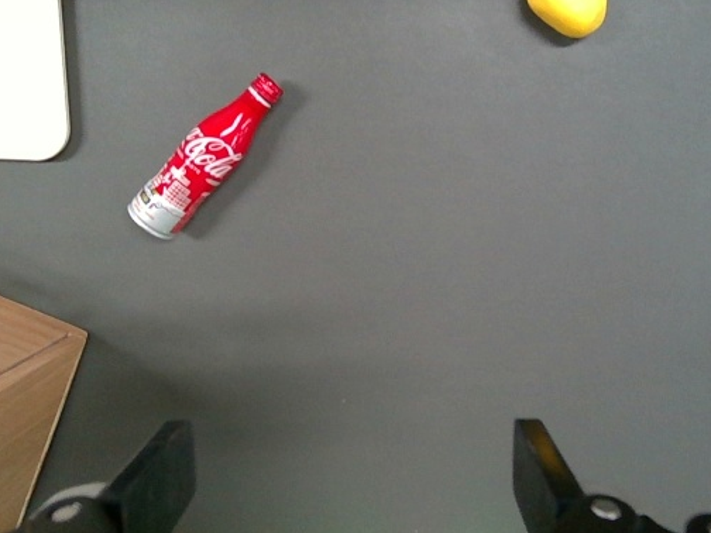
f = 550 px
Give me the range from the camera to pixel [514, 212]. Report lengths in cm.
about 55.6 centimetres
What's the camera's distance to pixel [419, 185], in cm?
about 55.5 centimetres
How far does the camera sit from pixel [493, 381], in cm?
about 59.6 centimetres
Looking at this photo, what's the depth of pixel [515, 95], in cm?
about 53.1 centimetres
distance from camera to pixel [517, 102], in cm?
about 53.3 centimetres
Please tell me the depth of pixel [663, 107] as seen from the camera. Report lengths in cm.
about 52.7 centimetres
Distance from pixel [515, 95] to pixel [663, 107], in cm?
about 15.2 centimetres
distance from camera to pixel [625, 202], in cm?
about 54.8 centimetres
